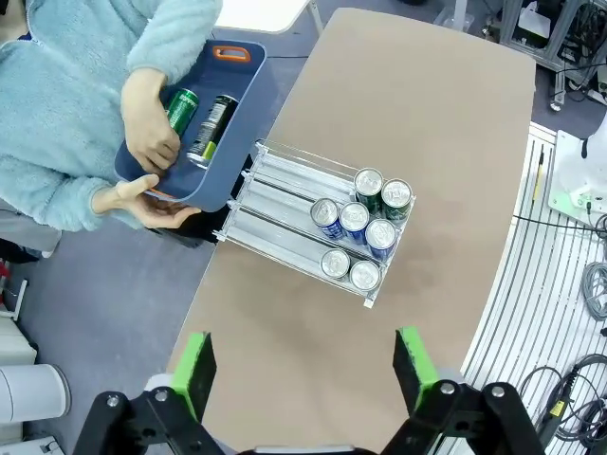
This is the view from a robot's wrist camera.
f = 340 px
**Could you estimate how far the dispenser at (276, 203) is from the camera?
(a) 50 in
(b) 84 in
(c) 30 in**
c

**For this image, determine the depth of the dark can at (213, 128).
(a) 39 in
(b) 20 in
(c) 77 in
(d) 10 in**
b

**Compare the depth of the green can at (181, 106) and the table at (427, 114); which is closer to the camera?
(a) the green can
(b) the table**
a

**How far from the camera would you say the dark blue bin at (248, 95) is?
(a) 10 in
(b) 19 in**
b

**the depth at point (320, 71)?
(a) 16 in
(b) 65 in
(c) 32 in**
c

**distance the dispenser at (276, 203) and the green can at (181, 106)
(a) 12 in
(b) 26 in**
a

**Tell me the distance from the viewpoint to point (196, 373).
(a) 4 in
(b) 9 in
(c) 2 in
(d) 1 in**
a

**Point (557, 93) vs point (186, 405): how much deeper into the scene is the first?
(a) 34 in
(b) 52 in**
b

